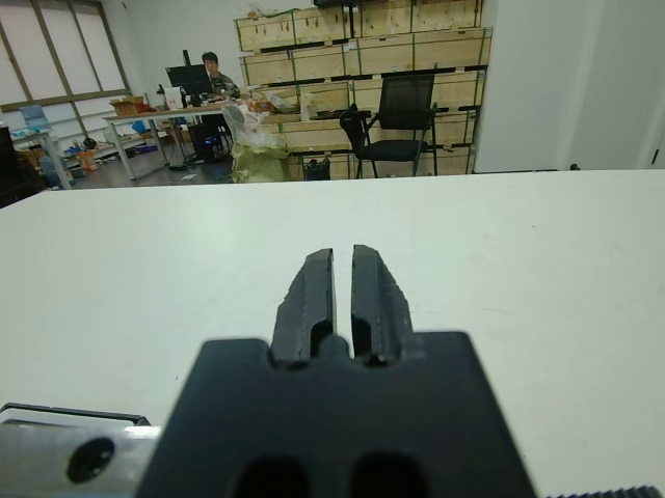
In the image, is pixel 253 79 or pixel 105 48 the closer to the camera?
pixel 253 79

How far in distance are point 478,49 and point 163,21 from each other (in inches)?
162.22

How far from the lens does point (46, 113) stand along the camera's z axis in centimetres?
381.6

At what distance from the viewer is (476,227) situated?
0.400m

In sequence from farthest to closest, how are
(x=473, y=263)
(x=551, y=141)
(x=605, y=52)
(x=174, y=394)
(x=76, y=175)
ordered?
(x=76, y=175) > (x=551, y=141) > (x=605, y=52) > (x=473, y=263) > (x=174, y=394)

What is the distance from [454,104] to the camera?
244.3 centimetres

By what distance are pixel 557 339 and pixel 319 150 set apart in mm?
2740

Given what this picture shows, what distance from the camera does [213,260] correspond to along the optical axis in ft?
1.241

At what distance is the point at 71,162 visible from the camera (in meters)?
3.614

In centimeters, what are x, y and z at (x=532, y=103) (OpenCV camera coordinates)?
(136.5, -117.9, 220.9)

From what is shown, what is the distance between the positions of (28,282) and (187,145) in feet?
13.901

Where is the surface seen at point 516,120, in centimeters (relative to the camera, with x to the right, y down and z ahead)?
(129.9, -109.0, 229.8)

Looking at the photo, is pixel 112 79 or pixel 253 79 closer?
pixel 253 79

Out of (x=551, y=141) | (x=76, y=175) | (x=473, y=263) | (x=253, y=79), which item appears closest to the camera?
(x=473, y=263)

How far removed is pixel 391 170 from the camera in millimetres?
2677

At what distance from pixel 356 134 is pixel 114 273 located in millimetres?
2251

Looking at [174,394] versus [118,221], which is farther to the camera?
[118,221]

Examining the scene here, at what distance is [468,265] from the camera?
12.93 inches

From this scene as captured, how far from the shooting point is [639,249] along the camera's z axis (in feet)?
1.070

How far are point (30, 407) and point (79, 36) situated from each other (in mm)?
6172

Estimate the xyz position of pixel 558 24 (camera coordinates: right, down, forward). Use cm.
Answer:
(139.9, -157.5, 194.5)

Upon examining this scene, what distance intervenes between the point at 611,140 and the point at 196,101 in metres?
3.899

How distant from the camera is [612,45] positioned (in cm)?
187.8
